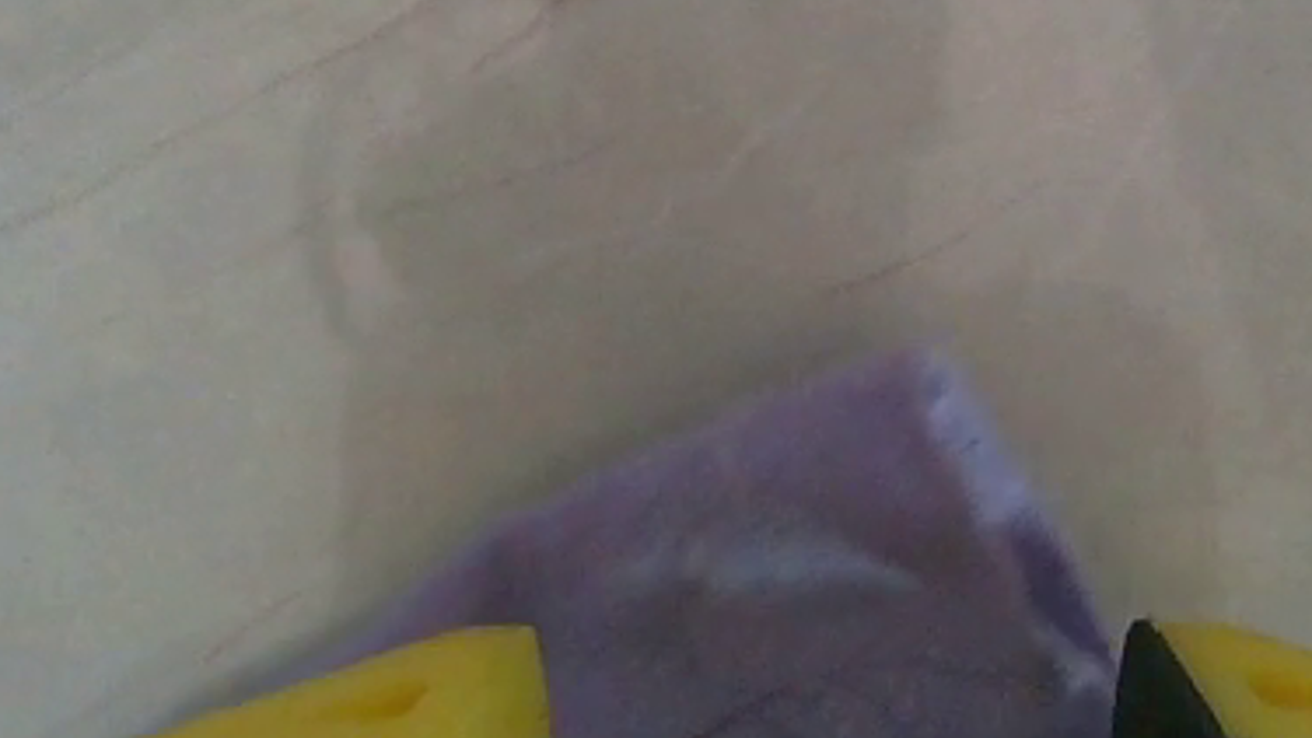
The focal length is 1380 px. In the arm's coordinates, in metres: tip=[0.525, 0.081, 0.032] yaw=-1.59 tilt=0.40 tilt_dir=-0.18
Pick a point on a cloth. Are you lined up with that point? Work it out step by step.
Cloth: pixel (823, 648)
Going straight down, the gripper lands at: (824, 634)
Offset right in the picture ≈ 0.000 m
Offset up in the picture ≈ -0.001 m
Picture right, in the arm's axes = (cos(yaw), sin(yaw)) = (cos(-1.59), sin(-1.59)) = (-0.019, -1.000)
Picture up, in the arm's axes = (-sin(yaw), cos(yaw)) = (1.000, -0.019)
Move = offset right × picture right + offset up × picture up = 0.000 × (-0.019, -1.000) + (-0.001) × (1.000, -0.019) = (-0.001, 0.000) m
Target = tip + move = (0.525, 0.081) + (-0.001, 0.000) = (0.524, 0.081) m
Length of the move = √((-0.001)² + 0.000²) = 0.001 m
Lined up (within 0.02 m)? 0.001 < 0.02, so yes
